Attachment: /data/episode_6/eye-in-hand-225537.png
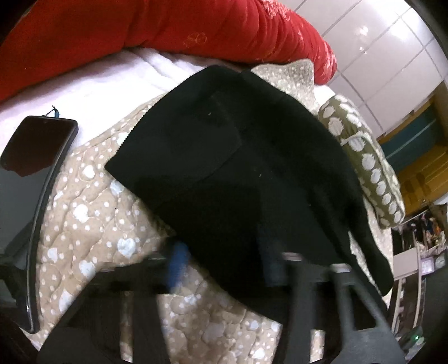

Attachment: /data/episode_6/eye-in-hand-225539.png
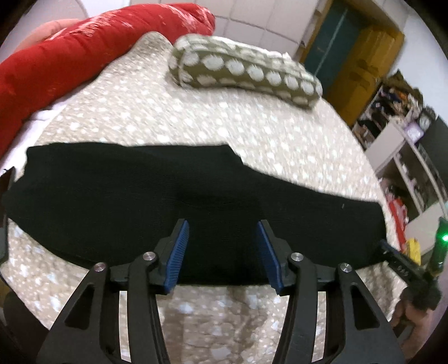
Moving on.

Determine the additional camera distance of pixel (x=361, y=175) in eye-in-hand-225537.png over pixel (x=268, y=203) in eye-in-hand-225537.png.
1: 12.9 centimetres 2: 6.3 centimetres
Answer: 1
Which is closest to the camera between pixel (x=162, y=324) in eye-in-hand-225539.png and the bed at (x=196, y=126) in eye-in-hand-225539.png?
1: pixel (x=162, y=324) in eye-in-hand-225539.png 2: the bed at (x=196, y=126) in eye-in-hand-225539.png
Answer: 1
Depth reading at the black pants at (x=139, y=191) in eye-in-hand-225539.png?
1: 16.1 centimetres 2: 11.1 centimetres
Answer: 1
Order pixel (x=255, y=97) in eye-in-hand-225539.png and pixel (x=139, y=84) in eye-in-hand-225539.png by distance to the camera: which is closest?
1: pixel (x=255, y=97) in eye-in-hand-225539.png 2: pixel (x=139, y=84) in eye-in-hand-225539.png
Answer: 2
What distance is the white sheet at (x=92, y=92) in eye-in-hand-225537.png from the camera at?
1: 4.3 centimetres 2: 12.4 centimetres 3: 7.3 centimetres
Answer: 2
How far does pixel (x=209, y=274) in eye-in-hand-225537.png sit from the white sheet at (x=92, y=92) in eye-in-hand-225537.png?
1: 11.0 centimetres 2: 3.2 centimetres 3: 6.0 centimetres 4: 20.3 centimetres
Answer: 4
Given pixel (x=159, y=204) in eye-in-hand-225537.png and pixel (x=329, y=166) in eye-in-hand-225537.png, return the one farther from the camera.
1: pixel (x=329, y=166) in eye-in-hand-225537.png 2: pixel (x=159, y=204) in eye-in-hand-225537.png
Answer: 1
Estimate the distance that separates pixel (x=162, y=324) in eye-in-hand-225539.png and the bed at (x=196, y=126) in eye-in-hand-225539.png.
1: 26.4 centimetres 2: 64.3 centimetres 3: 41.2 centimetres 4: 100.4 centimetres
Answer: 1
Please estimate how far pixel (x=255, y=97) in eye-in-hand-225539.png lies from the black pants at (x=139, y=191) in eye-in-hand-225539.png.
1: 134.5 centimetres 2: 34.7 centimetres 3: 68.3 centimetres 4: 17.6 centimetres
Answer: 2
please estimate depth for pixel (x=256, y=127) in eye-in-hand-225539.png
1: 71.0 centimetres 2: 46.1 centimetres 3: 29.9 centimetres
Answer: 3
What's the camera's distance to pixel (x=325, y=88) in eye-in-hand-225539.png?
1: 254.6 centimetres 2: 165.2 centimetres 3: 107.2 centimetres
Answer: 1
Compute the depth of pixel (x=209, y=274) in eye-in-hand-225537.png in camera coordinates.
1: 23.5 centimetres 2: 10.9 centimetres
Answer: 2
